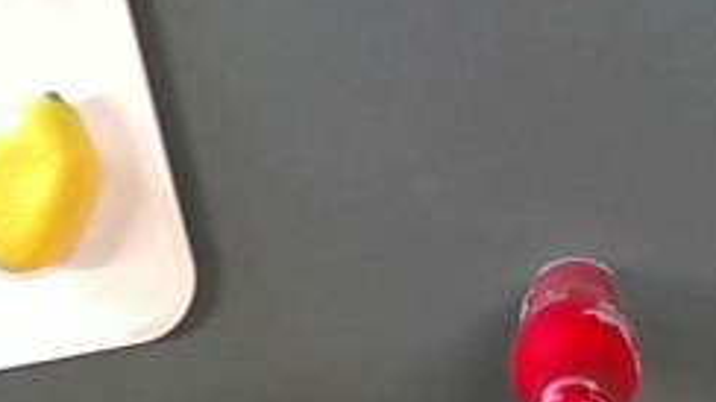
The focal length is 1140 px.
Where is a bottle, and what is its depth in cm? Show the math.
Location: (576, 347)
Endpoints: (512, 365), (638, 365)
Apparent size = 638 − 512 = 126 px
Actual size ≈ 4.7 cm
Depth = focal length × actual size ÷ apparent size = 1140 × 4.7 ÷ 126 = 42.5 cm
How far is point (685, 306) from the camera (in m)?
0.54
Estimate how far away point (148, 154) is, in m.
0.54
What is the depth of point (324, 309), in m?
0.55
